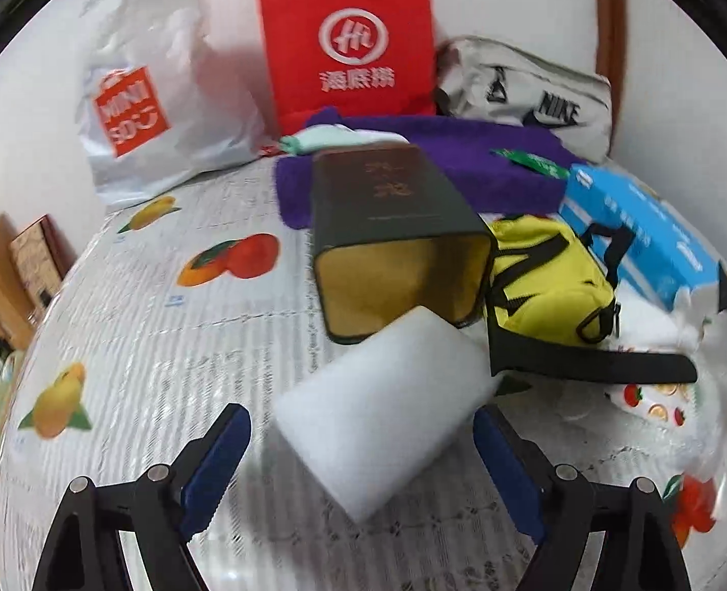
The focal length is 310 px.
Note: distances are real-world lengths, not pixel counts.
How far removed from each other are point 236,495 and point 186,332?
0.11 meters

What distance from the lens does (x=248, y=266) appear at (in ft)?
0.69

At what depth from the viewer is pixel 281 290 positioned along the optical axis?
0.19 metres

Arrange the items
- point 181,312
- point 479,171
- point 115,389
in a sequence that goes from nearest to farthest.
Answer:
point 115,389, point 181,312, point 479,171

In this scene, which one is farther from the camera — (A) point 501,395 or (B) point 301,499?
(A) point 501,395

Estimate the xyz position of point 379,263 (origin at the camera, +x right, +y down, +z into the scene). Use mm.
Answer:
(6, -13, 126)

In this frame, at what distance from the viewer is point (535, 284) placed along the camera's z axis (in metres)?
0.15

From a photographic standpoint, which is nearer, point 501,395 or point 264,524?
point 264,524

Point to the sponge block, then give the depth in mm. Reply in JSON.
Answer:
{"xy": [385, 413], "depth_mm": 102}

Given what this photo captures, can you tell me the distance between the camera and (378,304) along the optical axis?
5.64 inches

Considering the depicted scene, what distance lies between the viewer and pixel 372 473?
0.09 metres

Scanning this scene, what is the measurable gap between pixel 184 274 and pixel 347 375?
17.0 centimetres

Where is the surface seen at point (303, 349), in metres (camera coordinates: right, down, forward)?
(-0.031, 0.028, 0.159)

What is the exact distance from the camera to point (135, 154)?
0.27 metres

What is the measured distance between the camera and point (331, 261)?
123 millimetres

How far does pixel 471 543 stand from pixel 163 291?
9.55 inches

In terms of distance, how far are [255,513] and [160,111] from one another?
14.63 inches

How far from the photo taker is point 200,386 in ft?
0.47
